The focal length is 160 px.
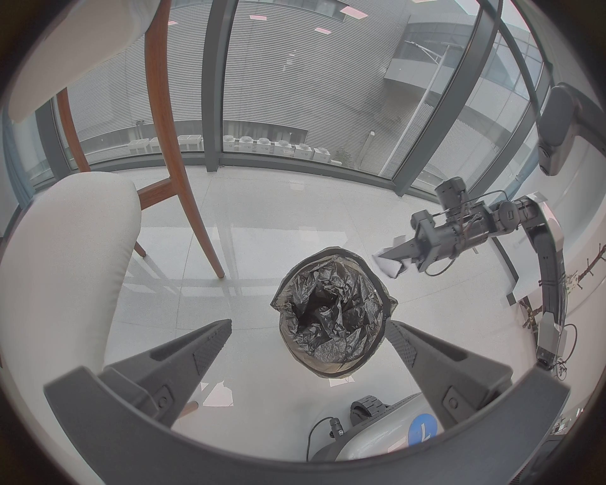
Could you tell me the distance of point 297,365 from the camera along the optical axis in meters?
0.440

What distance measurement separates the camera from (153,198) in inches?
7.69

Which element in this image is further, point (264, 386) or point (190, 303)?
point (190, 303)

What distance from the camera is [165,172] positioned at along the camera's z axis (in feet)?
2.564

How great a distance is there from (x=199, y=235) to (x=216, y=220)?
390 millimetres

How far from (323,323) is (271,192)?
2.462ft

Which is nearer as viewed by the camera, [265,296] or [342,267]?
[342,267]

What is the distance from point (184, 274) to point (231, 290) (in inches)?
7.47

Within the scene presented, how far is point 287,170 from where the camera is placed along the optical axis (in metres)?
1.053

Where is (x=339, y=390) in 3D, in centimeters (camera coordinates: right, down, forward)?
(11.8, 47.7, 41.1)

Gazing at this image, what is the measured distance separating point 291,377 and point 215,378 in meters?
0.226

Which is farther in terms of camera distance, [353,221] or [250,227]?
[353,221]

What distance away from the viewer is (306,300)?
0.341m

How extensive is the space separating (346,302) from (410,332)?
30.9cm

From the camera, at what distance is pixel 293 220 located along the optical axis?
795 millimetres

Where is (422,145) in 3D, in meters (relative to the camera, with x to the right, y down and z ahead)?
(0.925, -0.748, 0.978)

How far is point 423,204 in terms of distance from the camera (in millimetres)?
1392

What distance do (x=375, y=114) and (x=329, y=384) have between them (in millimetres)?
1416

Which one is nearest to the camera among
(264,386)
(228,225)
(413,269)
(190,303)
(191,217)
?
(191,217)

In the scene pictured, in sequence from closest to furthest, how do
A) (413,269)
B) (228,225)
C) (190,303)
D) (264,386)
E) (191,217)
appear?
(191,217), (264,386), (190,303), (228,225), (413,269)

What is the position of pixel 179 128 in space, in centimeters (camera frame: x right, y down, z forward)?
(-75.1, -69.8, 72.7)

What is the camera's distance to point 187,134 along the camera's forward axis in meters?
0.774

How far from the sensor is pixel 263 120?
0.828m
